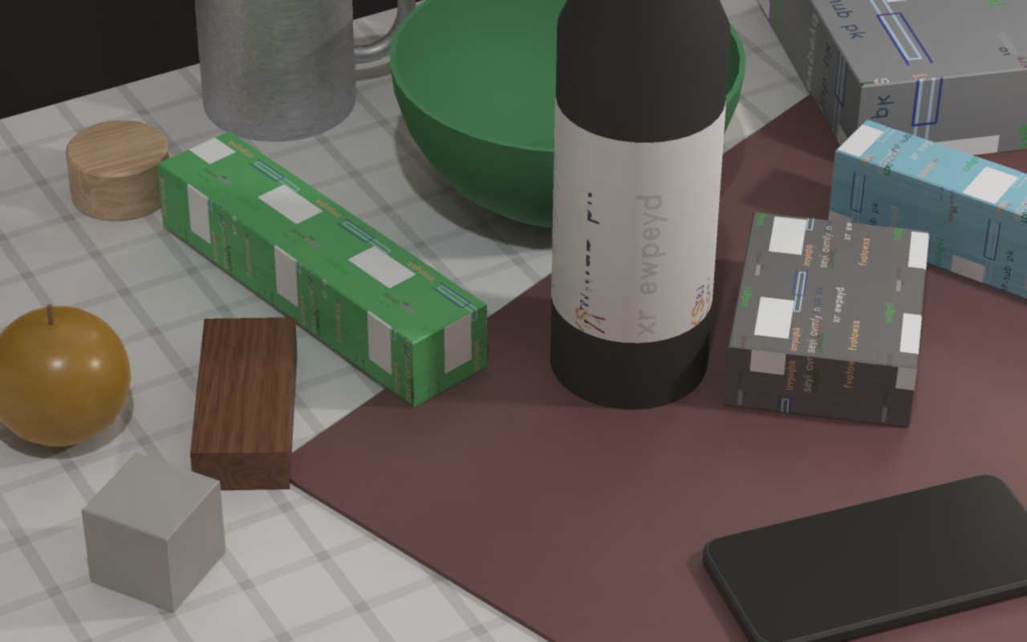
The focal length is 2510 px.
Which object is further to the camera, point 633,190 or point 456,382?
point 456,382

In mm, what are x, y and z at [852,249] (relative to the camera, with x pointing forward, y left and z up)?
(1222, -165, 35)

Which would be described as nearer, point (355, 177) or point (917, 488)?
point (917, 488)

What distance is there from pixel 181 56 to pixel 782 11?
42.8 centimetres

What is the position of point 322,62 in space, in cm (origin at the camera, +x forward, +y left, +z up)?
(134.6, 10.3, 13.9)

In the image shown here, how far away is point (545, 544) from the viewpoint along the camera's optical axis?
1.106 meters

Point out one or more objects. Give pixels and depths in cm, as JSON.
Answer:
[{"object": "block", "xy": [154, 531], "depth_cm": 105.2}]

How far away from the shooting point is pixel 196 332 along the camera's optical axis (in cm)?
123.0

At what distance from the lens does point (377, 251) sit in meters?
1.213

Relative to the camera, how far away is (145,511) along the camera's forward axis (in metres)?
1.062

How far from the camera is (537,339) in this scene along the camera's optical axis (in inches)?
48.13

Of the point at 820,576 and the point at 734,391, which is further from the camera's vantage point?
the point at 734,391

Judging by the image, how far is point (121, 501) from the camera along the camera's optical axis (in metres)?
1.068

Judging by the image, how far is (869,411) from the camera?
3.836 feet

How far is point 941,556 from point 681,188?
0.646 ft

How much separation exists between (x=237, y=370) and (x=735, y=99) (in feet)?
0.946

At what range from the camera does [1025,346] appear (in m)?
1.221

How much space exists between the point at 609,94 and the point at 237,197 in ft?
0.818
